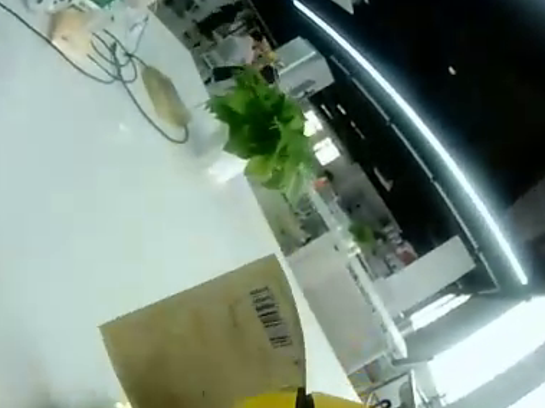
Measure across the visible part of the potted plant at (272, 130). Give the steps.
Real size ≈ 19.5 cm
Edges: (242, 159), (300, 106)
Apparent size = √((300 - 242)² + (159 - 106)²) = 79 px
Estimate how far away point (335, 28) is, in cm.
397.1
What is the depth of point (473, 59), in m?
2.183
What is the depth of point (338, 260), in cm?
113.7
